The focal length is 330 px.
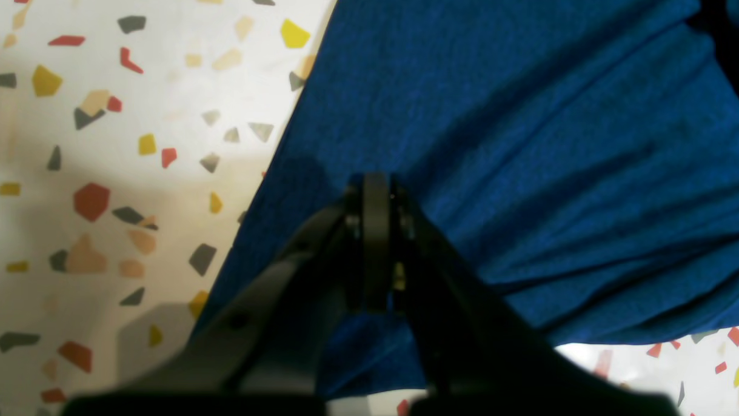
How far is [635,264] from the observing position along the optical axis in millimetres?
158

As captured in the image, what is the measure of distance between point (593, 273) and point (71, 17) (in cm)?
25.3

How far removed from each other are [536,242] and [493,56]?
8.9 centimetres

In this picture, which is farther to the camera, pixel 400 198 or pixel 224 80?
pixel 224 80

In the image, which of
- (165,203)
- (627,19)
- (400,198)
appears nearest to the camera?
(400,198)

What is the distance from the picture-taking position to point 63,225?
0.129m

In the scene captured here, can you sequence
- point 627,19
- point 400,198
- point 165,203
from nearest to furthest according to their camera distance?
point 400,198 < point 165,203 < point 627,19

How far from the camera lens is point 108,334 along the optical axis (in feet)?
0.422

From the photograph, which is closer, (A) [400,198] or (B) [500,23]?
(A) [400,198]

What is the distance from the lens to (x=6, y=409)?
12.1 cm

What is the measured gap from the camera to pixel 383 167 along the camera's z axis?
0.146 meters

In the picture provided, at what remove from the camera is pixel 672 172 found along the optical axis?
6.31 inches

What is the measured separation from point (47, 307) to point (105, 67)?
0.098 metres

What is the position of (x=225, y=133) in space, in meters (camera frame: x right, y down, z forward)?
(-0.060, -0.031, 0.139)

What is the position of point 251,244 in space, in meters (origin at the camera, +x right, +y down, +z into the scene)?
(-0.049, 0.015, 0.137)

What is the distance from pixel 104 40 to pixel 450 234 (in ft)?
0.545

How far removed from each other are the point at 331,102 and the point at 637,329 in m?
0.178

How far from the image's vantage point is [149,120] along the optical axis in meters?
0.136

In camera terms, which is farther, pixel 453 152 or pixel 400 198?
pixel 453 152

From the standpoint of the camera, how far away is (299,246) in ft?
0.284

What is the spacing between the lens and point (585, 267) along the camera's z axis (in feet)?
0.507

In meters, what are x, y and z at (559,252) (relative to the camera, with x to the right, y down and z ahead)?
(0.089, 0.021, 0.153)

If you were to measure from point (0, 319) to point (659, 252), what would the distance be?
11.31 inches
